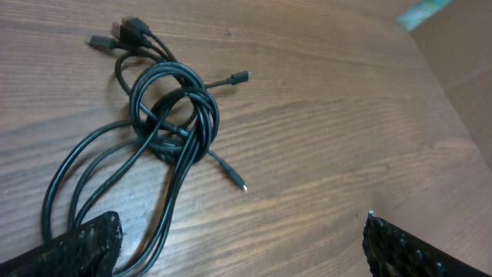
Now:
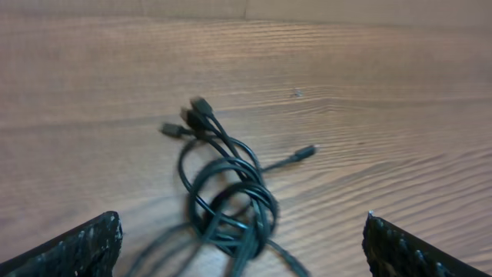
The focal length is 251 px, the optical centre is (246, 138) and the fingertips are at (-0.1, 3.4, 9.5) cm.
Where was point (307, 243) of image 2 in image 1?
[240, 158]
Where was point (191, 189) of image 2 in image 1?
[131, 93]
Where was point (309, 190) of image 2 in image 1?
[241, 115]
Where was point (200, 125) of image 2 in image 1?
[135, 41]
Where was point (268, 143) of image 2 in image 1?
[203, 72]
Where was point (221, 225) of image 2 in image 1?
[162, 132]
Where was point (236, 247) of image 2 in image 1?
[177, 152]
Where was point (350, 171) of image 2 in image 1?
[274, 104]
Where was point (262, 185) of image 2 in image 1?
[205, 92]
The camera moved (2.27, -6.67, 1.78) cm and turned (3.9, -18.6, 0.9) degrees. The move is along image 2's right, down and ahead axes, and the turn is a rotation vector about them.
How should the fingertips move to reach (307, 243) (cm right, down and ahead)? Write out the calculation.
Match in image 1: (240, 158)
Lens distortion: small
Corrected for the turn = (240, 158) rotated by (-3.9, 18.6, -0.9) degrees = (325, 176)
Shift in y = 176 - 243 = -67 px
Pixels from centre = 176 - 138 = 38 px
Depth = (focal length × move down - pixels from centre × move ahead) / shift = (251 × (-6.67) - 38 × 1.78) / (-67) = (-1674.17 - 67.64) / (-67) = -1741.81 / (-67) = 26.0 cm
Right of the camera = (x - centre x) × depth / focal length = (307 - 246) × 26.0 / 251 = 6.3 cm
Down from the camera = (y - centre y) × depth / focal length = (243 - 138) × 26.0 / 251 = 10.9 cm
From the fingertips = (right, down, depth) - fingertips = (6.3, 10.9, 26.0) - (-0.1, 3.4, 9.5) = (6.4, 7.5, 16.5) cm
Between the fingers? no
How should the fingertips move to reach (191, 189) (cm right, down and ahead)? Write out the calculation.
Match in image 1: (131, 93)
Lens distortion: small
Corrected for the turn = (131, 93) rotated by (-3.9, 18.6, -0.9) degrees = (220, 115)
Shift in y = 115 - 189 = -74 px
Pixels from centre = 115 - 138 = -23 px
Depth = (focal length × move down - pixels from centre × move ahead) / shift = (251 × (-6.67) - (-23) × 1.78) / (-74) = (-1674.17 - (-40.94)) / (-74) = -1633.23 / (-74) = 22.1 cm
Right of the camera = (x - centre x) × depth / focal length = (191 - 246) × 22.1 / 251 = -4.8 cm
Down from the camera = (y - centre y) × depth / focal length = (189 - 138) × 22.1 / 251 = 4.5 cm
From the fingertips = (right, down, depth) - fingertips = (-4.8, 4.5, 22.1) - (-0.1, 3.4, 9.5) = (-4.7, 1.1, 12.6) cm
Between the fingers? no
